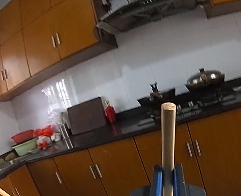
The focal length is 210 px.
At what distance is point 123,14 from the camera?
1494 mm

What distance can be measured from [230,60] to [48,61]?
165.0cm

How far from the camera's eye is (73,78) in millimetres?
2170

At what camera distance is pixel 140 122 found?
1.576 metres

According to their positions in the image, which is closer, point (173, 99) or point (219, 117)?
point (219, 117)

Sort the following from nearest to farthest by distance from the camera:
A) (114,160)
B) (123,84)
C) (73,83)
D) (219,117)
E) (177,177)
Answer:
(177,177), (219,117), (114,160), (123,84), (73,83)

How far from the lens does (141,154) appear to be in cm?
139.0

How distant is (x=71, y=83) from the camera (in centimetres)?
218.2

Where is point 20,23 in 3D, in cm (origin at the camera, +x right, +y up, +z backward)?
(-108.7, 77.9, -190.1)

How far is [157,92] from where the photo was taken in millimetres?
1466

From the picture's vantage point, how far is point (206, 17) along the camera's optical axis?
1.678 m

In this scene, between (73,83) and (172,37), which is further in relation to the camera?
(73,83)

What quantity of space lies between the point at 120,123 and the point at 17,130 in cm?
156.7

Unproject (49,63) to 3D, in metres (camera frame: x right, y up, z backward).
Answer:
(-0.659, 0.317, -1.807)

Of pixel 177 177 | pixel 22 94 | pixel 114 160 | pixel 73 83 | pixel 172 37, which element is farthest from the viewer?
pixel 22 94

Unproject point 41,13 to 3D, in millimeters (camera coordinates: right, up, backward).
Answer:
(-804, 821, -1800)

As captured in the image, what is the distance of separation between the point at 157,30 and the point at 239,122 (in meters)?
1.123

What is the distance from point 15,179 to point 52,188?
0.368m

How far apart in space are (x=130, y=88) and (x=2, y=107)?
1691 millimetres

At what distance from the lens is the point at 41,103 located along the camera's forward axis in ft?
7.732

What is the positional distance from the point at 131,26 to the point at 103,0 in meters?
0.404

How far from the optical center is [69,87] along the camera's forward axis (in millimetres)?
2200
